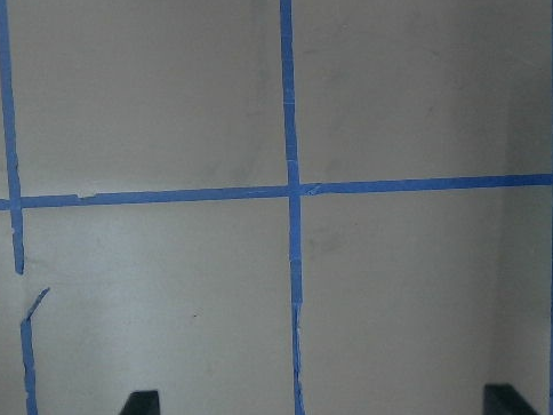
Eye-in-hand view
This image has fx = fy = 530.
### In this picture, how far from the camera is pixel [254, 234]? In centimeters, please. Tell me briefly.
Looks like 47.4 cm.

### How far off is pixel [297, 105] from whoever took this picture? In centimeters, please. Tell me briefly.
Maybe 46.2 cm.

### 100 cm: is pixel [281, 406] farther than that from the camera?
no

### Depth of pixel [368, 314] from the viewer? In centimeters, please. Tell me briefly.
48.2 cm from the camera.

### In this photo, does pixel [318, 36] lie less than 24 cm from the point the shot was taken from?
no

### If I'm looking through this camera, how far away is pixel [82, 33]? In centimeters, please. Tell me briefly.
Maybe 45.5 cm.

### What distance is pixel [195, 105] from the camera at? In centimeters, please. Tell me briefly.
Maybe 46.2 cm.

